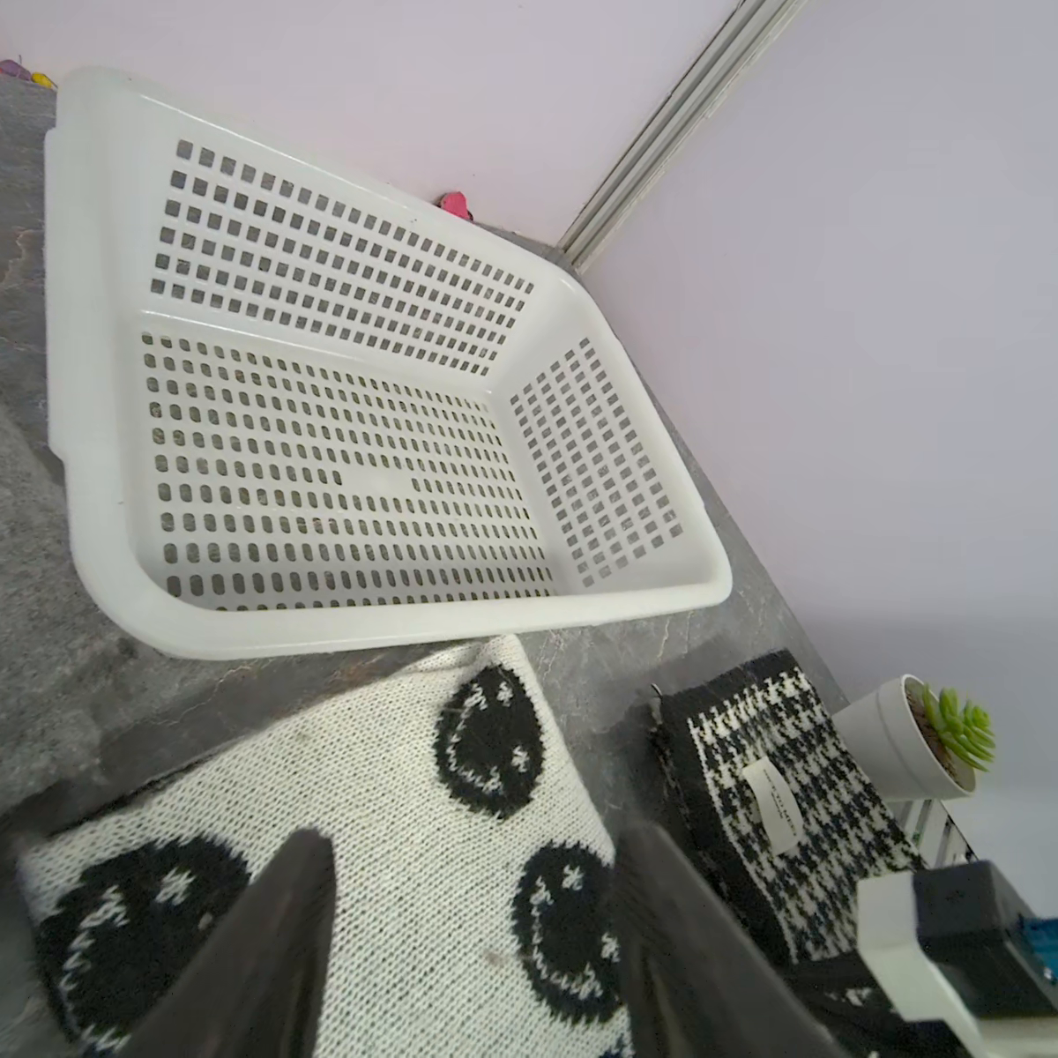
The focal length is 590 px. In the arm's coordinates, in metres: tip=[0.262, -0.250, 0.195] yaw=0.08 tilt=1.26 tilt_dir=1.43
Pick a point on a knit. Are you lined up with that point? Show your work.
Knit: pixel (399, 796)
Where the gripper would land, going straight down: (173, 975)
Offset right in the image ≈ 0.083 m
Offset up in the image ≈ 0.070 m
Image right, in the arm's axes = (cos(yaw), sin(yaw)) = (cos(0.08), sin(0.08)) = (0.997, 0.080)
Image up, in the arm's axes = (-sin(yaw), cos(yaw)) = (-0.080, 0.997)
Move = offset right * image right + offset up * image up = 0.083 * (0.997, 0.080) + 0.070 * (-0.080, 0.997) = (0.077, 0.076) m
New position = tip + move = (0.262, -0.250) + (0.077, 0.076) = (0.339, -0.174) m
Length of the move = sqrt(0.077^2 + 0.076^2) = 0.108 m
Lined up (within 0.02 m)? 0.108 >= 0.02, so no
